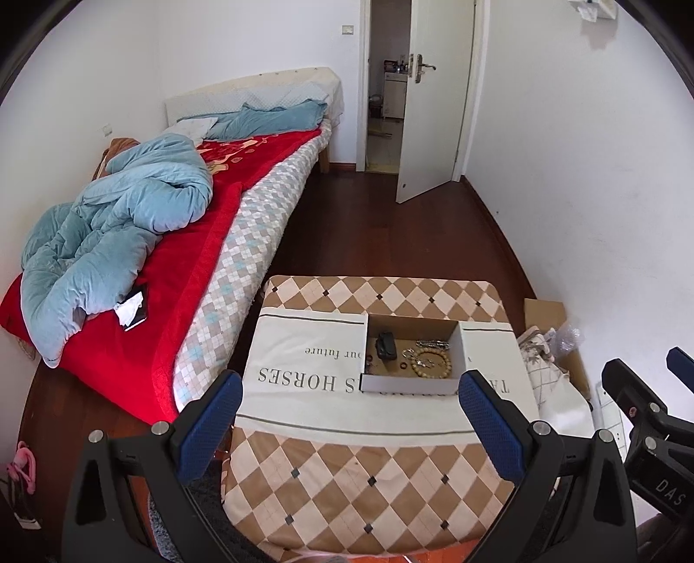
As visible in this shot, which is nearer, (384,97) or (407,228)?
(407,228)

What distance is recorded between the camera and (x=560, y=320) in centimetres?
82.0

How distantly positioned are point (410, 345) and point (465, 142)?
2.115m

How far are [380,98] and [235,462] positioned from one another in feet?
16.755

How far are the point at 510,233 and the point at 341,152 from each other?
4.949 feet

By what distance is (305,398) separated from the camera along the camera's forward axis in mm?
437

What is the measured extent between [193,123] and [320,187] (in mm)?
1261

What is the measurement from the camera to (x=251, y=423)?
1.308ft

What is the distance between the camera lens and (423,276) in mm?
1301

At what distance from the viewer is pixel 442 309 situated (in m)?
0.576

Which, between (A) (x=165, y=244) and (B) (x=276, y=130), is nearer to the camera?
(A) (x=165, y=244)

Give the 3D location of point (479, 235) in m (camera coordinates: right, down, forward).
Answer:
(0.856, -0.381, 1.573)

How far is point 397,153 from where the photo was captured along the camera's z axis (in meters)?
2.570

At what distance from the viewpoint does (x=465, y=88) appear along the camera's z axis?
1.464 metres

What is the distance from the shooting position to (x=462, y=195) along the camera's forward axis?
195.6 cm

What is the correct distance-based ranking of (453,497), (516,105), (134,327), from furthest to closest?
(516,105) > (134,327) > (453,497)

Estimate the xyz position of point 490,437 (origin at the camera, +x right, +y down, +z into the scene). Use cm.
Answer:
(5.1, 5.2, 7.6)

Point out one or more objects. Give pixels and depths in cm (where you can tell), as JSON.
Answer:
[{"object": "cloth-covered table", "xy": [372, 472], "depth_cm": 35.1}, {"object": "bead bracelet", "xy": [431, 363]}]
